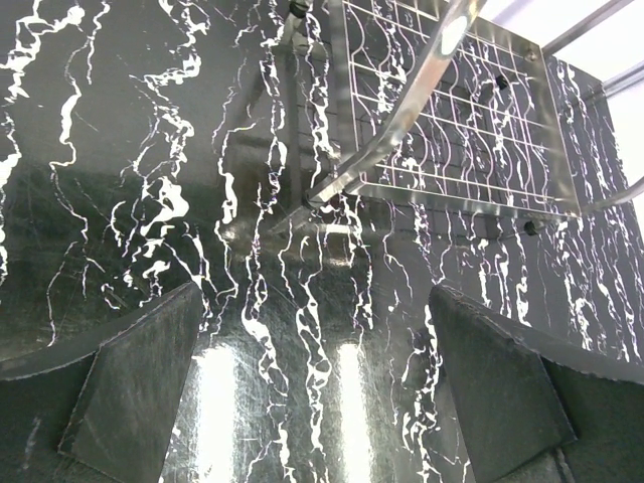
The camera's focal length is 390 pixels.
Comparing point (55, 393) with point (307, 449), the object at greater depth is point (307, 449).
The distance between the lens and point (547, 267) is 59.6 centimeters.
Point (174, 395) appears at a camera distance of 12.2 centimeters.
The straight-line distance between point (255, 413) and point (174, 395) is 24.6 centimeters.
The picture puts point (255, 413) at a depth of 34.6 centimeters.
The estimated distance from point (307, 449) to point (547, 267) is 45.6 centimeters.
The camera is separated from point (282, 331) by 37.6 centimeters.
